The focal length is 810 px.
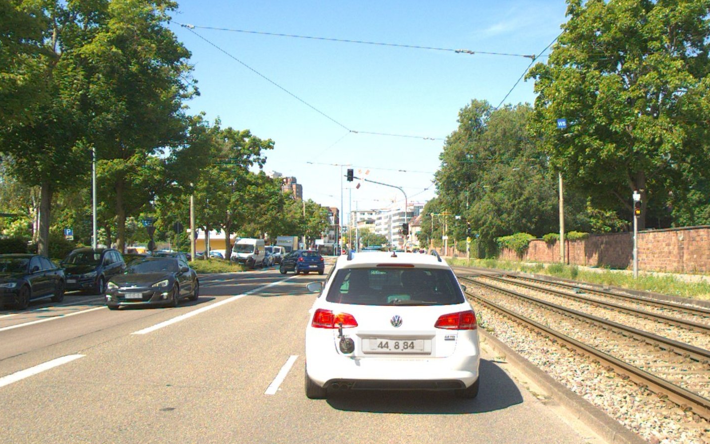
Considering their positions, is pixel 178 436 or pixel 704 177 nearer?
pixel 178 436

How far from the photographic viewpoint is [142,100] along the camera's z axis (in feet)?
112

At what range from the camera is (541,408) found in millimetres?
7678

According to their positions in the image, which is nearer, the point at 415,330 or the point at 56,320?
the point at 415,330

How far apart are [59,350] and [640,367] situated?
8179 mm

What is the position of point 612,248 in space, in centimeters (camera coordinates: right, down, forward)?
(1552, 150, 4813)

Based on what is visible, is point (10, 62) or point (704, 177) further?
point (704, 177)

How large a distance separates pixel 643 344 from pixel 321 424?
759 cm

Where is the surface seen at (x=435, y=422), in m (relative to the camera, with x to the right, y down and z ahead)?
(0.70, 1.66, 6.98)

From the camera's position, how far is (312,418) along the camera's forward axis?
7.19 m

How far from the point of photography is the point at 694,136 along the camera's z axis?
4081 cm

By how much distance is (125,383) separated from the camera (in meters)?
8.99

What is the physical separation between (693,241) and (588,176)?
878 cm

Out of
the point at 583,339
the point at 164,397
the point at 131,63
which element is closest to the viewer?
the point at 164,397

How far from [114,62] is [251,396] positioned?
27.0 meters

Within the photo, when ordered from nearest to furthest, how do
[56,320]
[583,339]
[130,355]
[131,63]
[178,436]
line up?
[178,436]
[130,355]
[583,339]
[56,320]
[131,63]

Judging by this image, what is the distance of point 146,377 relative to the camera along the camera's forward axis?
30.7 feet

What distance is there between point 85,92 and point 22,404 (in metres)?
28.1

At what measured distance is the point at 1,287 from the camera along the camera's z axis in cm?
2234

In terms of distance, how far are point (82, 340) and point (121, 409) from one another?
625cm

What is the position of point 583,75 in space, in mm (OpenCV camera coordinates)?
(12047, -7383, 42540)

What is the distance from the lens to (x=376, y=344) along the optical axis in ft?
23.4

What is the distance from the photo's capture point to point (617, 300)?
23676mm
